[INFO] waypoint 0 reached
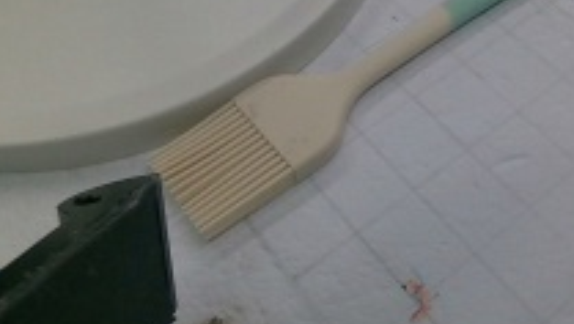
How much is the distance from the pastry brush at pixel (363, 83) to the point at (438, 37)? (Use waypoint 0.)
They're about 2.9 cm apart.
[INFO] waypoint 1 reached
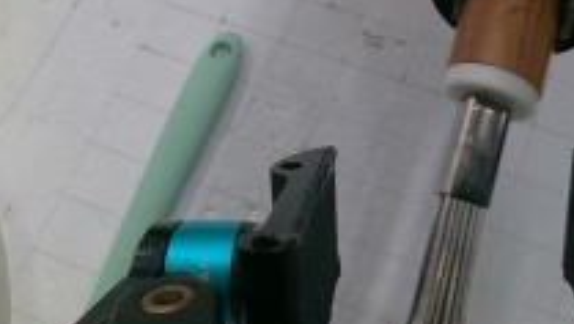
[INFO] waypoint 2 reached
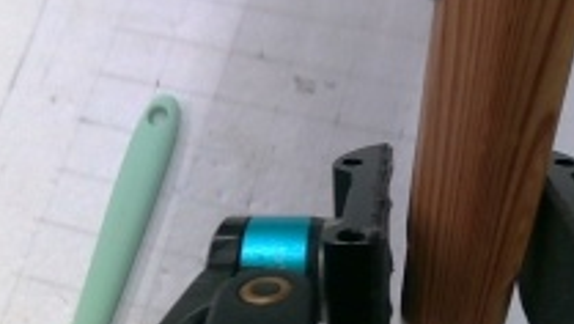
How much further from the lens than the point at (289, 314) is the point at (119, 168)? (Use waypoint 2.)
About 16.4 cm further away.
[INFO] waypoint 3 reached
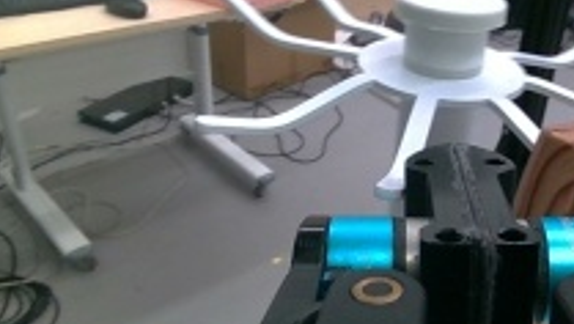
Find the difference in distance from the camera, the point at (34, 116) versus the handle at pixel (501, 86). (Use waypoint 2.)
Just about 17.8 cm.
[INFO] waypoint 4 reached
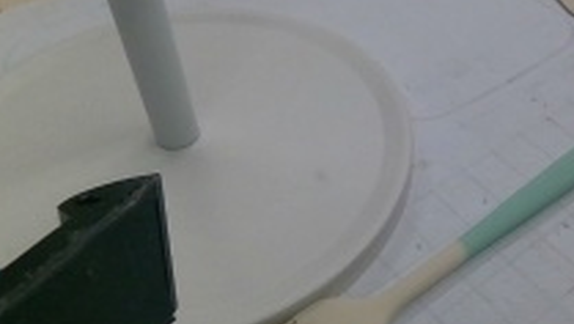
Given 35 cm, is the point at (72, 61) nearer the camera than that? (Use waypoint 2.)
yep
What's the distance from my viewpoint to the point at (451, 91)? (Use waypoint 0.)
17.0 cm or so.
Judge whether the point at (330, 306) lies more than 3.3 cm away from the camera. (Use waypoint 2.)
yep
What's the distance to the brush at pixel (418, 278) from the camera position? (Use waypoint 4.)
Close to 21.9 cm.
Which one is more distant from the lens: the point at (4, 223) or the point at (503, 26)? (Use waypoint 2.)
I think the point at (4, 223).
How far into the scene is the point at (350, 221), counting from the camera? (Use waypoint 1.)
Depth: 19.5 cm.
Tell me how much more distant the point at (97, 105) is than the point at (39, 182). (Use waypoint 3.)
Estimated 36.7 cm.
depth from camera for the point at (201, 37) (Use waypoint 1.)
It's roughly 22.5 cm from the lens.
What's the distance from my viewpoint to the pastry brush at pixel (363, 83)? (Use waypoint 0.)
Close to 17.3 cm.
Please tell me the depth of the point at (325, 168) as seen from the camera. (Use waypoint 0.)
The point at (325, 168) sits about 16.5 cm away.
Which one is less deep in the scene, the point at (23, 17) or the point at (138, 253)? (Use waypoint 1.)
That's the point at (138, 253).
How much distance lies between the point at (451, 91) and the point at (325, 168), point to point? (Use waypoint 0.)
Around 4.4 cm.
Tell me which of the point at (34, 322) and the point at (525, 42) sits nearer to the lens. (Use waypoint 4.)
That's the point at (34, 322).
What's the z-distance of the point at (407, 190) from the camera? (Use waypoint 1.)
Approximately 19.4 cm.
